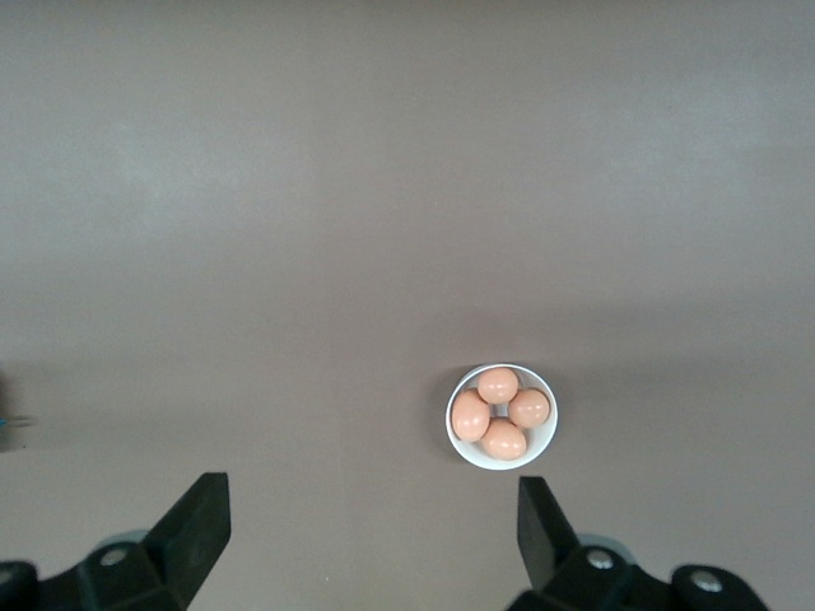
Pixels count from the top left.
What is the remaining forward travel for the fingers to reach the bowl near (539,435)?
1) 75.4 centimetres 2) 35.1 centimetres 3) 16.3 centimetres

2

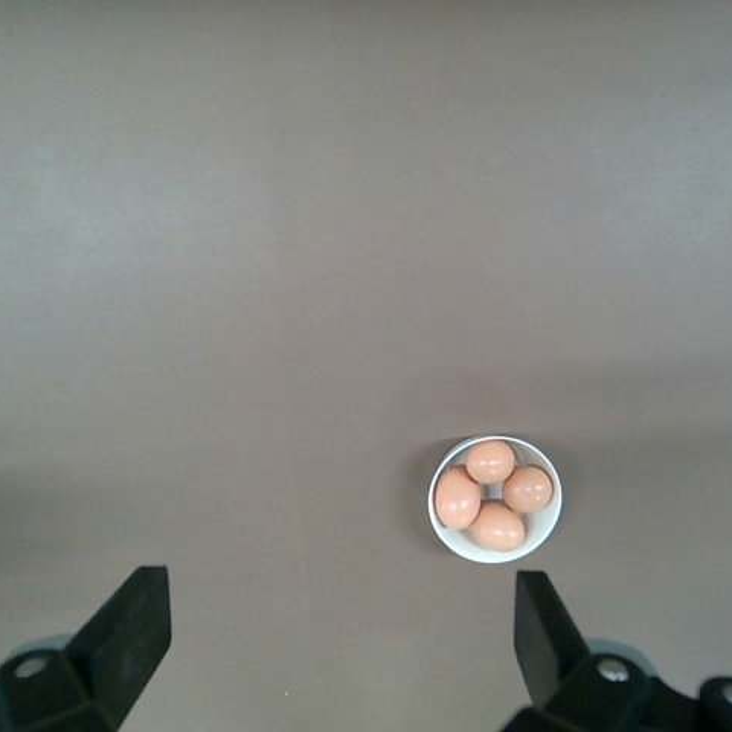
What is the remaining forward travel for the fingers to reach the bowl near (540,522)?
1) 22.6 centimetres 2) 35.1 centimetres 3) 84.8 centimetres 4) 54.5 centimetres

2

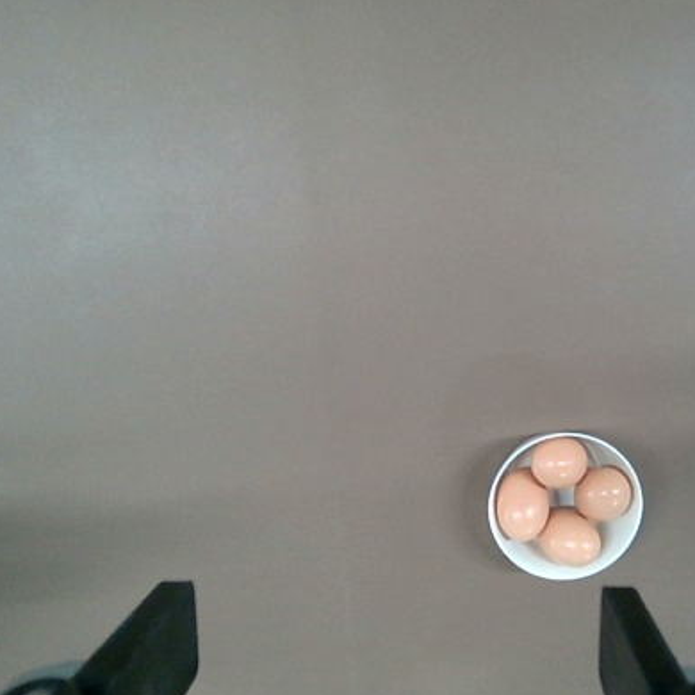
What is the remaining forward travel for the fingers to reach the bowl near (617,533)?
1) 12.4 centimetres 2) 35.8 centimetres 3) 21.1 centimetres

2

